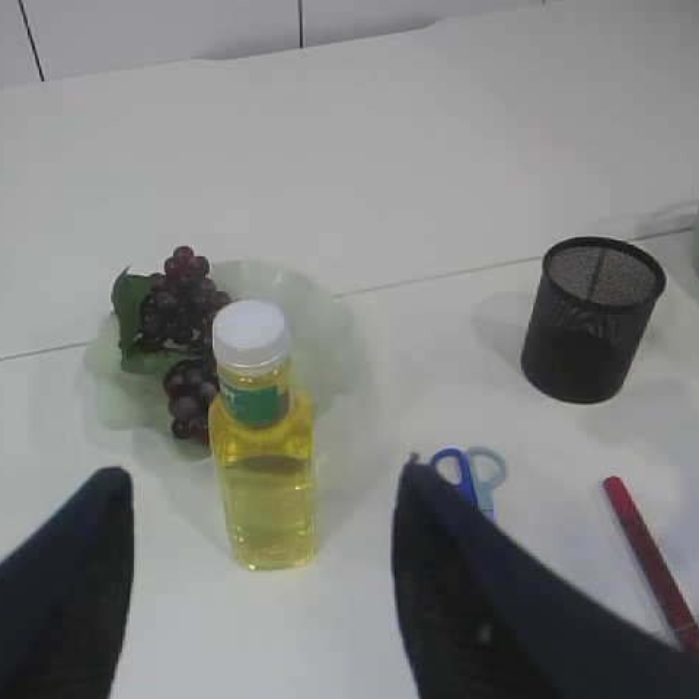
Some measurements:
To fit around the bottle near 259,415, the fingers should spread 5.8 cm.
The bottle near 259,415 appears at a camera distance of 38.7 cm.
